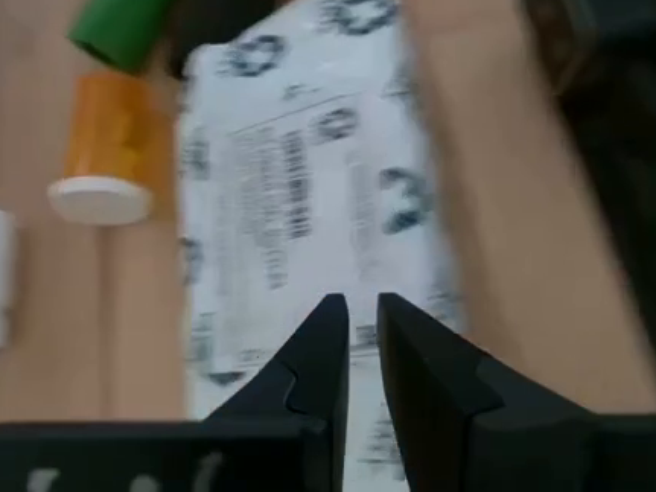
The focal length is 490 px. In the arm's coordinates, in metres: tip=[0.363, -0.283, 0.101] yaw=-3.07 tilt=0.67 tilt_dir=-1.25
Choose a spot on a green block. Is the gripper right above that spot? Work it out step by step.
Green block: pixel (142, 3)
Going straight down, the gripper lands at: (385, 339)
Error right in the picture: about -0.117 m
Error up in the picture: about 0.172 m
Picture right, in the arm's axes = (cos(yaw), sin(yaw)) = (cos(-3.07), sin(-3.07)) = (-0.997, -0.072)
Picture up, in the arm's axes = (-sin(yaw), cos(yaw)) = (0.072, -0.997)
Move = error right * picture right + error up * picture up = -0.117 * (-0.997, -0.072) + 0.172 * (0.072, -0.997) = (0.129, -0.163) m
Goal = tip + move = (0.363, -0.283) + (0.129, -0.163) = (0.492, -0.446) m
Length of the move = sqrt(0.129^2 + (-0.163)^2) = 0.208 m
Lined up (within 0.02 m)? 0.208 >= 0.02, so no
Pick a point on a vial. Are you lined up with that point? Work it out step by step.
Vial: pixel (111, 159)
Going straight down, the gripper lands at: (385, 339)
Error right in the picture: about -0.120 m
Error up in the picture: about 0.082 m
Picture right, in the arm's axes = (cos(yaw), sin(yaw)) = (cos(-3.07), sin(-3.07)) = (-0.997, -0.072)
Picture up, in the arm's axes = (-sin(yaw), cos(yaw)) = (0.072, -0.997)
Move = error right * picture right + error up * picture up = -0.120 * (-0.997, -0.072) + 0.082 * (0.072, -0.997) = (0.126, -0.073) m
Goal = tip + move = (0.363, -0.283) + (0.126, -0.073) = (0.489, -0.356) m
Length of the move = sqrt(0.126^2 + (-0.073)^2) = 0.146 m
Lined up (within 0.02 m)? 0.146 >= 0.02, so no
